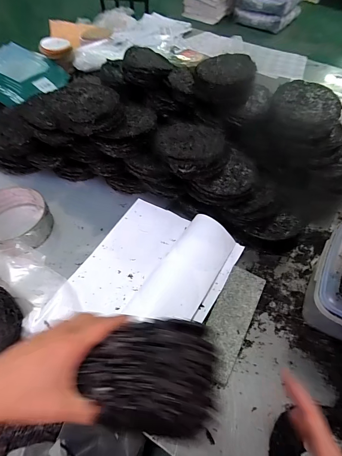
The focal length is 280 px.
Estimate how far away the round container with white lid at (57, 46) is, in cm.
135.5
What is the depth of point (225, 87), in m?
0.947
